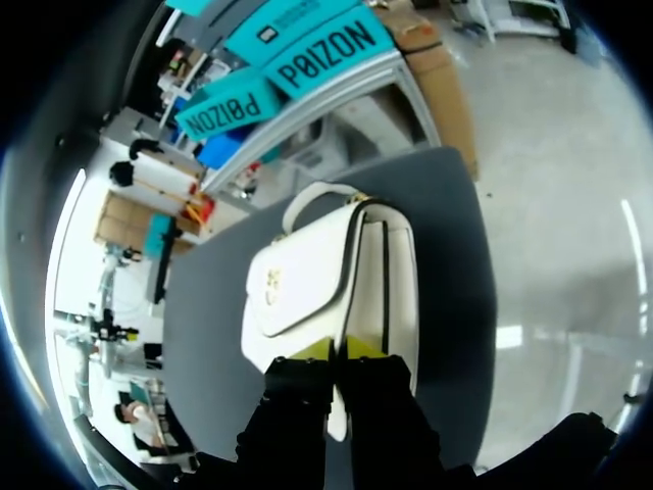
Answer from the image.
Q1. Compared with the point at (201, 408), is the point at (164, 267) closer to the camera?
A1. no

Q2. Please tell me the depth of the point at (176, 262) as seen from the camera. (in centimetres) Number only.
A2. 81.3

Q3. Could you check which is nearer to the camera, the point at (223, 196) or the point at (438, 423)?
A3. point at (438, 423)

